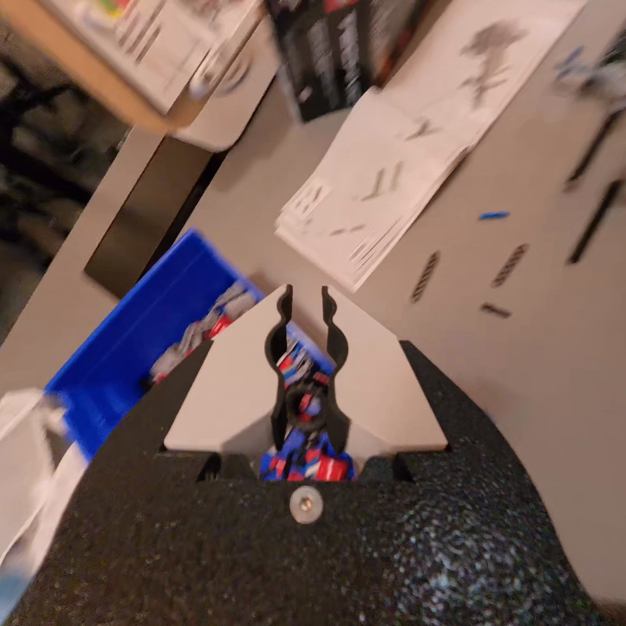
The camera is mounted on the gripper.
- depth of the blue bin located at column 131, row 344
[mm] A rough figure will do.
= 281
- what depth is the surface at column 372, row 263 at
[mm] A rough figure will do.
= 305
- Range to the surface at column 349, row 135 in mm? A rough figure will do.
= 314
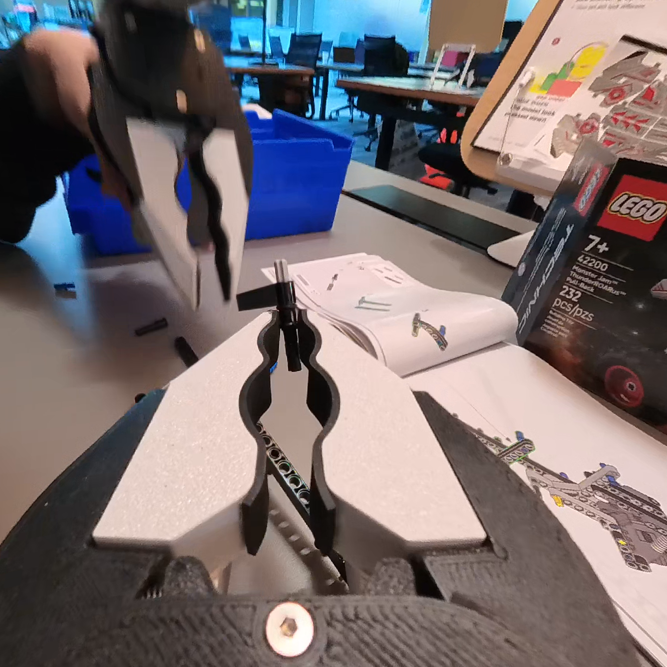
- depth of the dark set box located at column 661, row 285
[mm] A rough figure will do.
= 256
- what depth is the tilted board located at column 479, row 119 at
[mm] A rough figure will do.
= 448
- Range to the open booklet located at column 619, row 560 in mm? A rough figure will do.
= 195
